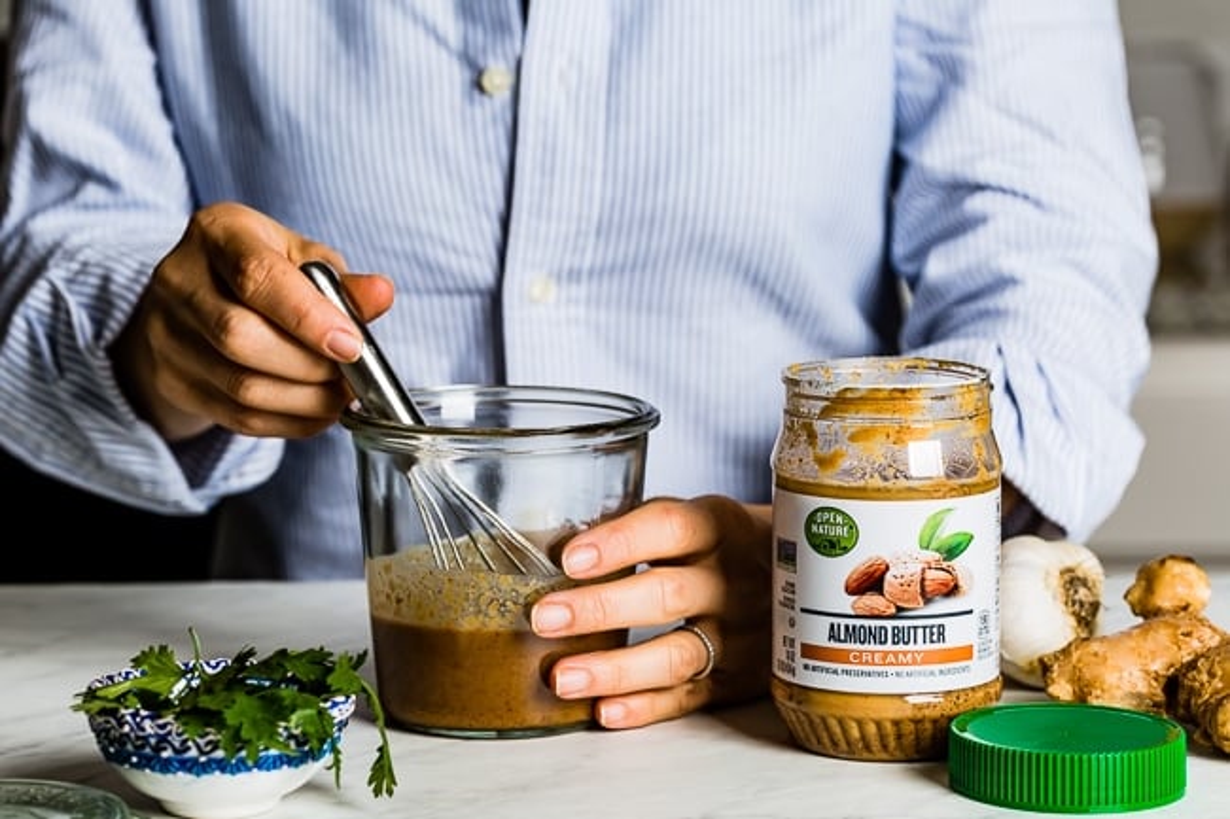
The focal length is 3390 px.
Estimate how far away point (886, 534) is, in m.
1.093
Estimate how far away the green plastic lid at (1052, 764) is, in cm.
106.9
